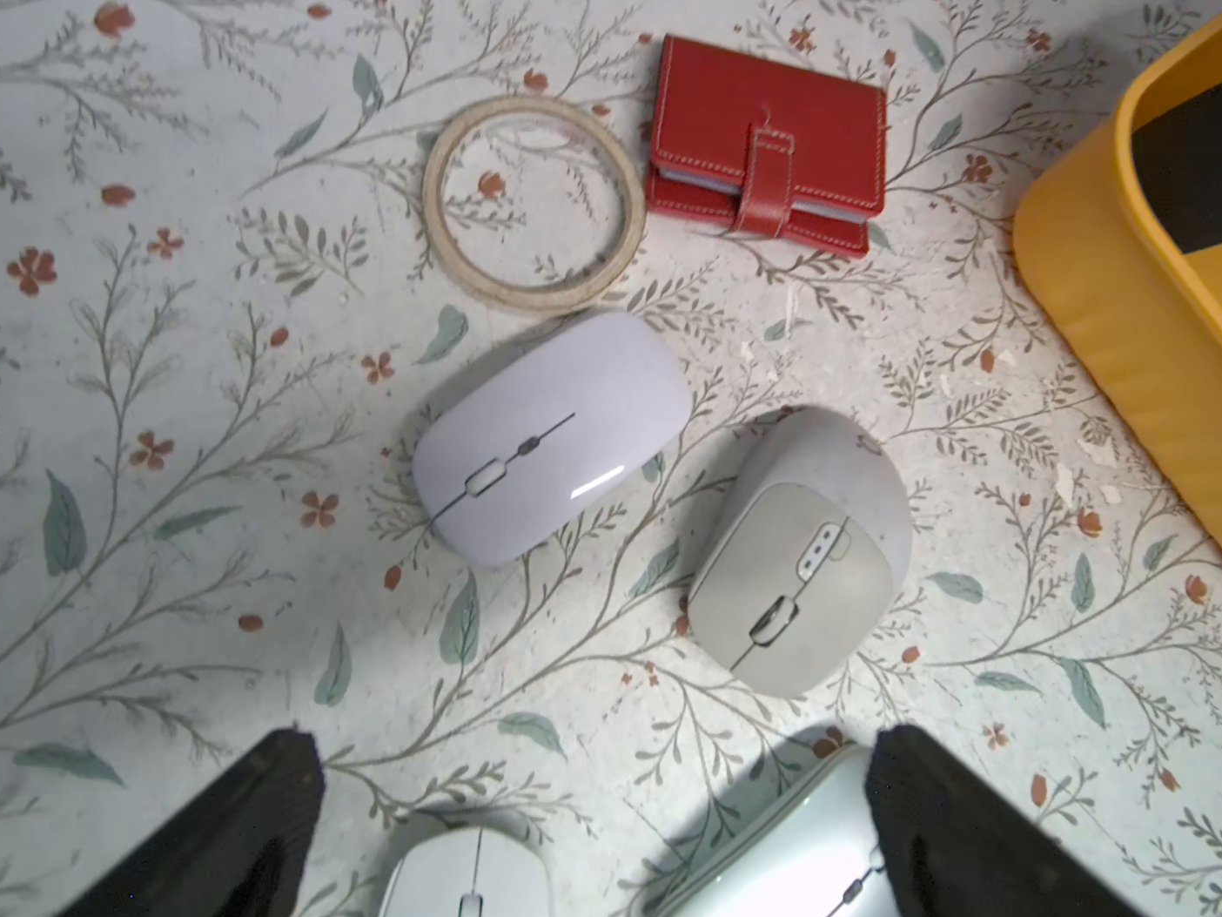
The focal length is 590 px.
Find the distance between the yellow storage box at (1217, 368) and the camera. The yellow storage box at (1217, 368) has a depth from the camera of 8.6in.
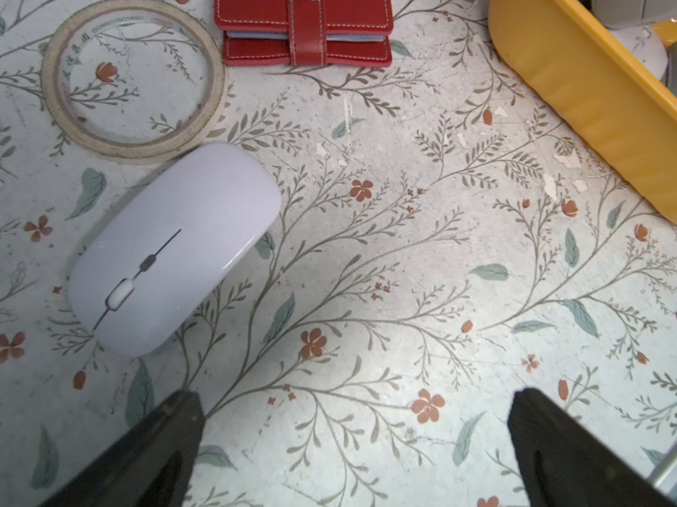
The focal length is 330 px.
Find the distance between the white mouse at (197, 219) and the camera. The white mouse at (197, 219) has a depth from the camera of 6.3in.
